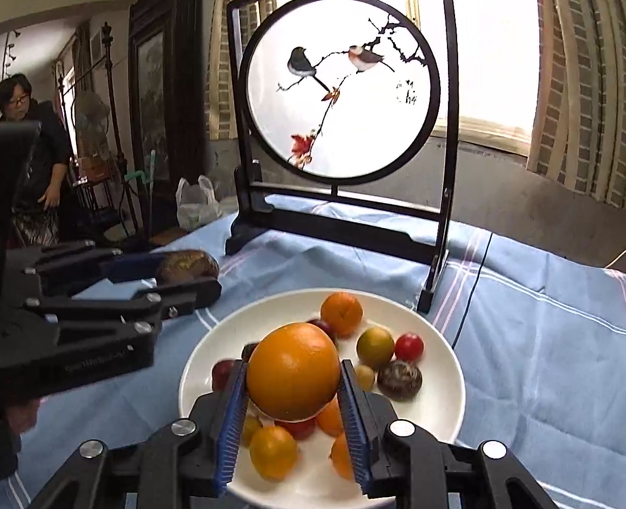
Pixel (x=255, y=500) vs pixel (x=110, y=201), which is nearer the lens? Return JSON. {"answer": "pixel (x=255, y=500)"}
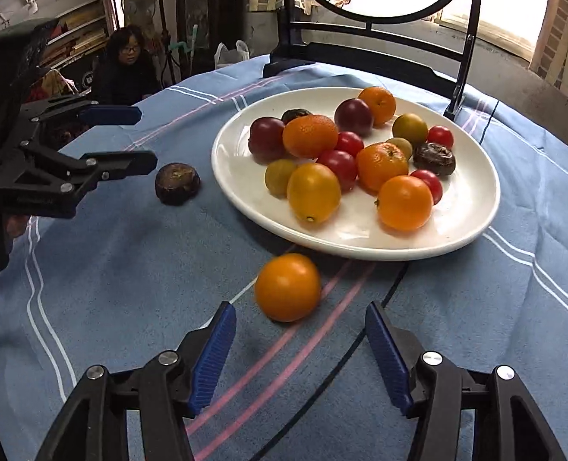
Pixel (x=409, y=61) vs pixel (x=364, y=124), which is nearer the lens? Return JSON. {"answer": "pixel (x=364, y=124)"}
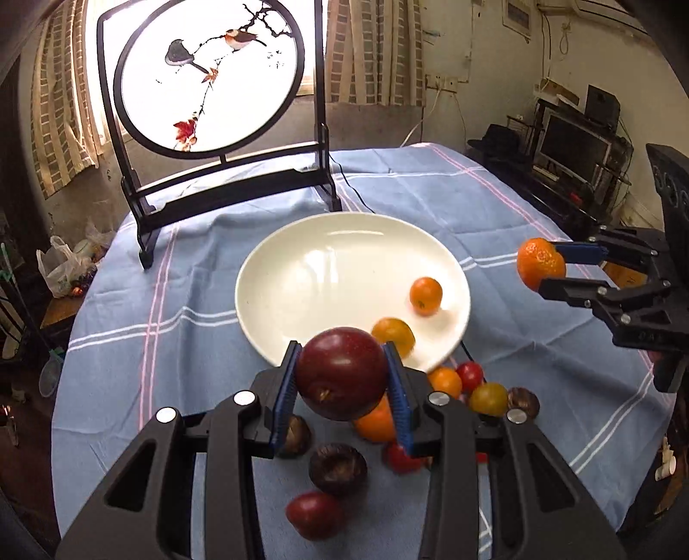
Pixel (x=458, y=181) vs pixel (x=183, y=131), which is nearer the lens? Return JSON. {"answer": "pixel (x=183, y=131)"}
